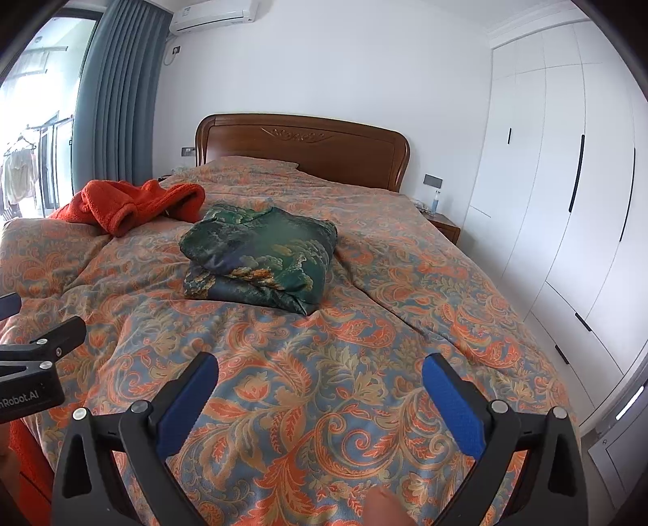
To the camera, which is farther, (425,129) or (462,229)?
(462,229)

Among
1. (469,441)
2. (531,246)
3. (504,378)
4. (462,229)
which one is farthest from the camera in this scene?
(462,229)

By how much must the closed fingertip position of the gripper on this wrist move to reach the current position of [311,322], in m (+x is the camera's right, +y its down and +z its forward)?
(-0.015, 0.035, 0.268)

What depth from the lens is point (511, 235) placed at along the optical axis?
143.7 cm

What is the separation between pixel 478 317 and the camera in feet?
1.508

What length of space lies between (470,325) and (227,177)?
1.407m

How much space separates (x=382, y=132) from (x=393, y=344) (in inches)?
70.03

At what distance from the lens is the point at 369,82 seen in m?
1.456

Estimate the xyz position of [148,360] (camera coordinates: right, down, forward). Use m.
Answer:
(-0.239, 0.115, 0.272)

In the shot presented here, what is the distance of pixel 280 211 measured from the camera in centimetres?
53.4

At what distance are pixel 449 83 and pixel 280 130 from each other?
1.497m

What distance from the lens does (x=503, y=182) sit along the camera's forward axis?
1494mm

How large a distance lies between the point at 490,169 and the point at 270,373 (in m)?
2.310

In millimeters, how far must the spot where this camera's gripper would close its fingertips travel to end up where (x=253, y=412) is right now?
183

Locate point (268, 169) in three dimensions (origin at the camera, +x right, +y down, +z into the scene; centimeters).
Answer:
(-32.5, -69.8, 145.9)

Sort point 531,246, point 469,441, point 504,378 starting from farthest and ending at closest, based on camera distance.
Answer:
point 531,246
point 504,378
point 469,441

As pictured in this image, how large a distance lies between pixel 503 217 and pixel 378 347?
188.3 centimetres

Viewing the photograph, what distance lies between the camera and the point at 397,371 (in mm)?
335

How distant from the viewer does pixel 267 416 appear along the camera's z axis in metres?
0.245

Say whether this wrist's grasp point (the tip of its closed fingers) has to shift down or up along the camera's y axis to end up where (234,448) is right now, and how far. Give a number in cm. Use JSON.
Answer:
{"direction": "down", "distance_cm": 14.1}

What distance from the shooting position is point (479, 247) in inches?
72.12

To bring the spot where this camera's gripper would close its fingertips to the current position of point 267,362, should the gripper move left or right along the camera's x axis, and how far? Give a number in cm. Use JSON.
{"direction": "left", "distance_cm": 7.2}

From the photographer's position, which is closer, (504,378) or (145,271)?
(504,378)

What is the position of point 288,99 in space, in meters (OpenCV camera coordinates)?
(-0.235, -1.372, 1.540)

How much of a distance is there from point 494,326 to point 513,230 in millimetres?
1525

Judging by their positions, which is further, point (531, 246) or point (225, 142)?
point (225, 142)

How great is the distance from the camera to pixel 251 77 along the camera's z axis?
143.2cm
